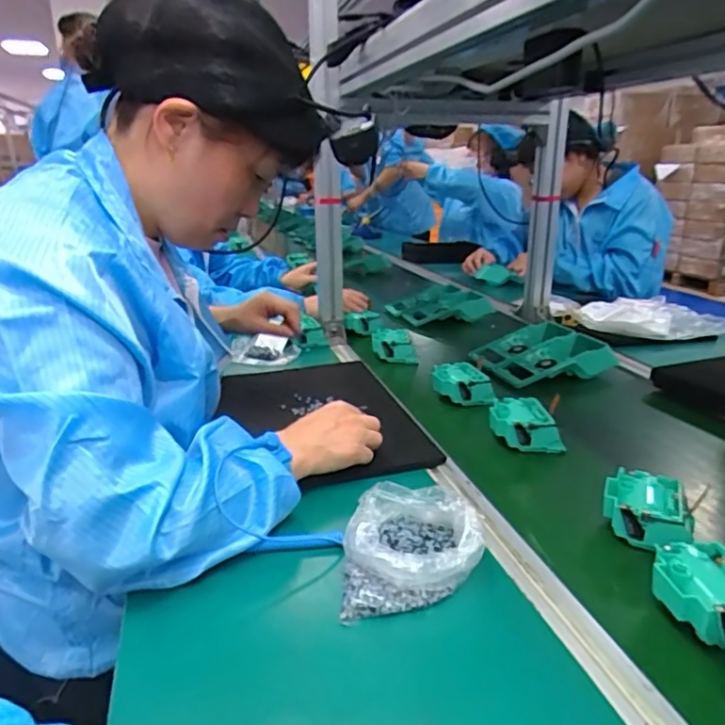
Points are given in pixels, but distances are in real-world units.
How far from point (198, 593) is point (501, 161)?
1616 mm

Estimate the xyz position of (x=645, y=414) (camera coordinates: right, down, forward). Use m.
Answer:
(0.405, 0.075, 0.834)

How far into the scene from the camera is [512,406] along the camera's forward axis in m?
0.731

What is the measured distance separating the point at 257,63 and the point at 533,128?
787mm

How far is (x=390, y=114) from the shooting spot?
1.079 meters

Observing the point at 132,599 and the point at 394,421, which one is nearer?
the point at 132,599

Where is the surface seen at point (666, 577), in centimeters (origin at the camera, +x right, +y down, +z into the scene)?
(22.7, 16.1, 43.6)

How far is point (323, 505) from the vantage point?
0.597 meters

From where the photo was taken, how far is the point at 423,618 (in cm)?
43.6

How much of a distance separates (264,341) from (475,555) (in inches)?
25.22

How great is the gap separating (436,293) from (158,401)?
3.139 feet

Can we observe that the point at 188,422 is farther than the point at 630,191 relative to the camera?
No

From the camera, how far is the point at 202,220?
1.972 ft

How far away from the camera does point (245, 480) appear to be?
506 mm

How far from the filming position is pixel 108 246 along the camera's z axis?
482 millimetres

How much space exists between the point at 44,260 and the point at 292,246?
2.390 m

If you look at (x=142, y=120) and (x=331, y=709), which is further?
(x=142, y=120)

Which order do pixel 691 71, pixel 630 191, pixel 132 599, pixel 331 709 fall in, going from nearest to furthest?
1. pixel 331 709
2. pixel 132 599
3. pixel 691 71
4. pixel 630 191

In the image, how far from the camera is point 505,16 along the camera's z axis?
48.7 centimetres

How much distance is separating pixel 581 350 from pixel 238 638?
711 mm

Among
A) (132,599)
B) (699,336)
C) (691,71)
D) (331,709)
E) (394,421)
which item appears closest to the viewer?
(331,709)

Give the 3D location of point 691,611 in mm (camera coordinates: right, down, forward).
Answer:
(233, 176, 413)

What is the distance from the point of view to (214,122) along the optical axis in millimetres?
535
